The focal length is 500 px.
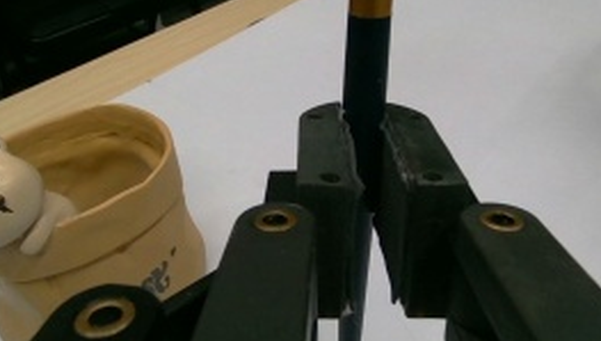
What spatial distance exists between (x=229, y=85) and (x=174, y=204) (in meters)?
0.18

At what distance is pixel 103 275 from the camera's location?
17.9 cm

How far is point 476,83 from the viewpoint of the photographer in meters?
0.35

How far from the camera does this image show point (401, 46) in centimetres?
39.1

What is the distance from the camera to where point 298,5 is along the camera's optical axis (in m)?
0.45

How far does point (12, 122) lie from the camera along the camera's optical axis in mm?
376

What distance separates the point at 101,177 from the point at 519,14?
0.38 m

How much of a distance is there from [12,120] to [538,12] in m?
0.44

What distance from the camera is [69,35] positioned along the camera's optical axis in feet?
3.34

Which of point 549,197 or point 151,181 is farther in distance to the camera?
point 549,197

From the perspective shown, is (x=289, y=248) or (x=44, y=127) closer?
(x=289, y=248)

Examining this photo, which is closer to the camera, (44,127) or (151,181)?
(151,181)

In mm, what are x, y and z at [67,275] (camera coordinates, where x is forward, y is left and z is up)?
(171, 78, -35)

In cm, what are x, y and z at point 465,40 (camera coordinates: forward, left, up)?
(39.5, -13.5, 10.7)

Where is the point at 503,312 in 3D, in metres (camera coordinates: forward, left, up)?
(0.060, -0.025, -0.017)

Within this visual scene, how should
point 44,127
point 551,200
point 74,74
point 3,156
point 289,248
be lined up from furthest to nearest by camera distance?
point 74,74, point 551,200, point 44,127, point 3,156, point 289,248

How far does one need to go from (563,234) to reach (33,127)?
246mm

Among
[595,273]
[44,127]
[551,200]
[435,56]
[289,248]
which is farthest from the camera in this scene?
[435,56]

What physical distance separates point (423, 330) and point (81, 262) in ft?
0.45

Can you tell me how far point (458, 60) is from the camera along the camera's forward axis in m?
0.37

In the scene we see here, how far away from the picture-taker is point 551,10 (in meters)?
0.43

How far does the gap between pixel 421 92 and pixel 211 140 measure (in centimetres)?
14.8

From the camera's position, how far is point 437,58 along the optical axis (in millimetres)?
374
